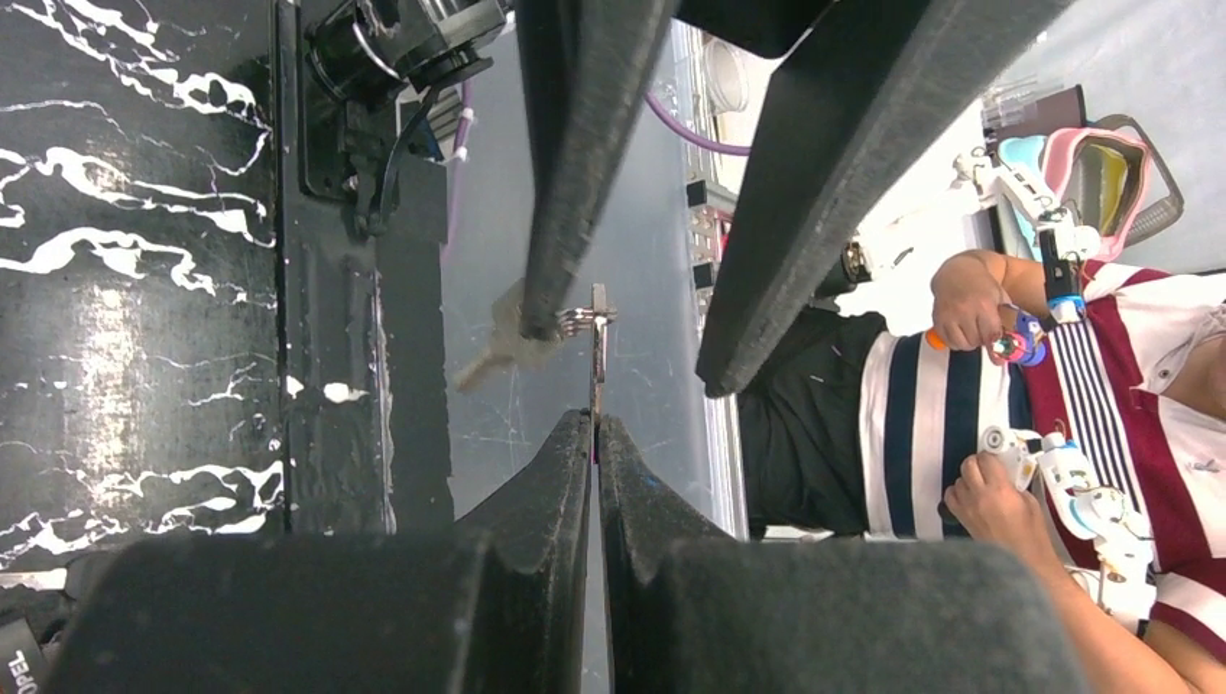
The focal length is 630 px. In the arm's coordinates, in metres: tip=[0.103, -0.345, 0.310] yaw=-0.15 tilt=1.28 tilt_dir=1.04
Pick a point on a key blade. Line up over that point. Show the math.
Key blade: at (52, 574)
Spot straight below the gripper: (161, 459)
Error right in the picture ≈ -0.036 m
Error up in the picture ≈ -0.054 m
Picture right, in the arm's axes = (cos(yaw), sin(yaw)) = (cos(-0.15), sin(-0.15)) = (0.989, -0.149)
Picture up, in the arm's axes = (-sin(yaw), cos(yaw)) = (0.149, 0.989)
Move = error right × picture right + error up × picture up = -0.036 × (0.989, -0.149) + (-0.054) × (0.149, 0.989) = (-0.044, -0.048) m
New position = tip + move = (0.103, -0.345) + (-0.044, -0.048) = (0.059, -0.393) m
Length of the move = √((-0.044)² + (-0.048)²) = 0.065 m
Lined up to begin with (within 0.02 m)? 0.065 ≥ 0.02, so no
